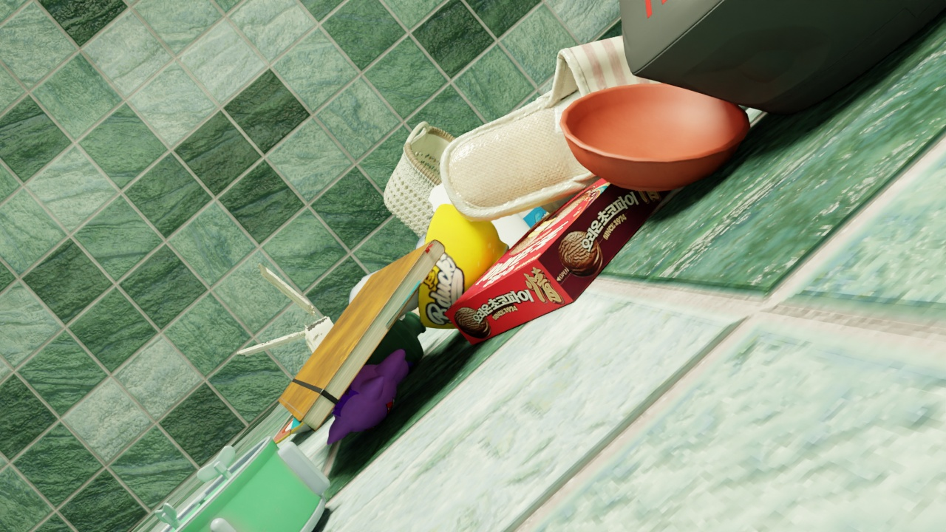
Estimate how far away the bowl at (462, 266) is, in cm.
63.0
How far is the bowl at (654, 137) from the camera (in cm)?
46.0
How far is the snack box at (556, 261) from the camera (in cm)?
52.5
